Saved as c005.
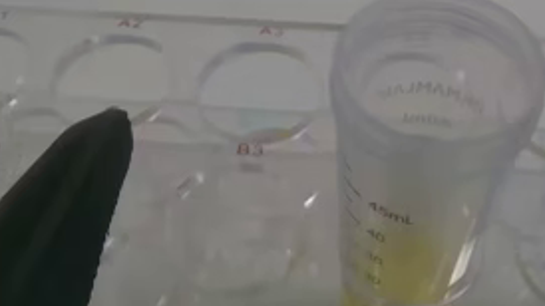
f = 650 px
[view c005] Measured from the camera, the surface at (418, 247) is 4.3 inches away.
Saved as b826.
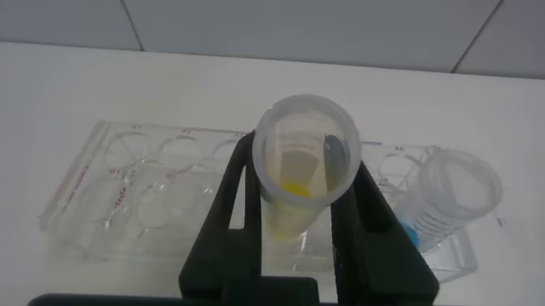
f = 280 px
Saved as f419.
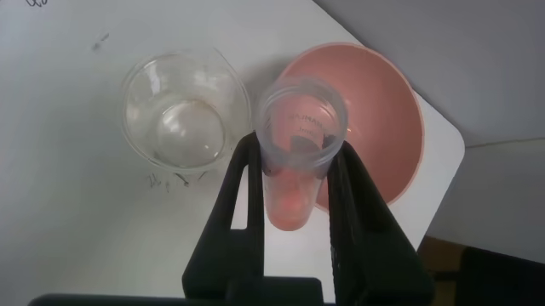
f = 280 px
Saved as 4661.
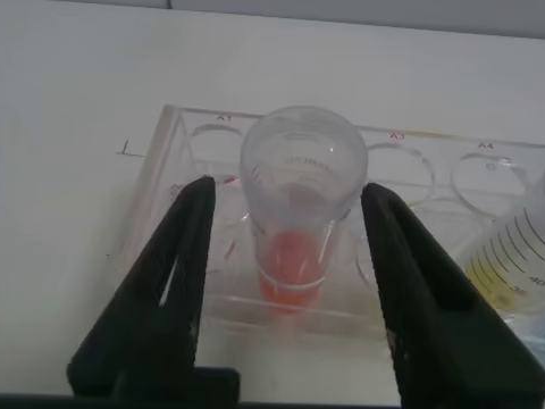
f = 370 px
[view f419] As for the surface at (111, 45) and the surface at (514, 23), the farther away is the surface at (111, 45).
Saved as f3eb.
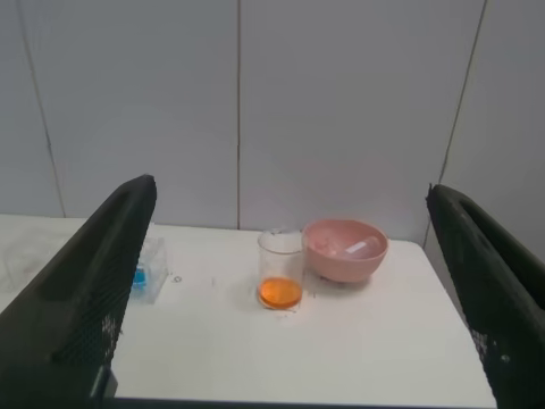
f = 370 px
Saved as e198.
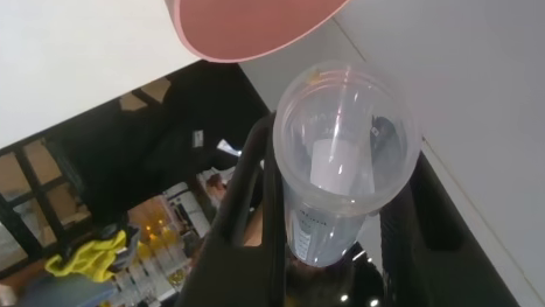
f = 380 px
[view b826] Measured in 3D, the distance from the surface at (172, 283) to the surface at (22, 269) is 4.7 inches.
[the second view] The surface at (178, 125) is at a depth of 11.8 inches.
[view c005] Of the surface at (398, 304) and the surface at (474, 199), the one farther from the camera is the surface at (398, 304).
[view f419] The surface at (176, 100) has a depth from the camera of 10.7 inches.
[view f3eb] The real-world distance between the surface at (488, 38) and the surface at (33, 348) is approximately 29.5 inches.
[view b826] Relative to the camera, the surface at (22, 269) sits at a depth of 8.4 inches.
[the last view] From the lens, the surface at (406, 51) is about 13.9 inches away.
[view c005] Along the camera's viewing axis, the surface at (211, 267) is 8.1 inches out.
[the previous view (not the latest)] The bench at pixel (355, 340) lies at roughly 20.9 inches from the camera.
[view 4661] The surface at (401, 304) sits 3.7 inches from the camera.
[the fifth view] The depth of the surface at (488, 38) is 24.4 inches.
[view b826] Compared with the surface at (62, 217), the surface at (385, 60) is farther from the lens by 4.1 inches.
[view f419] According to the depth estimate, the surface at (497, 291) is 27.1 inches from the camera.
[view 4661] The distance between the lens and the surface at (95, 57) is 11.9 inches.
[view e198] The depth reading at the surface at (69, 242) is 29.5 inches.
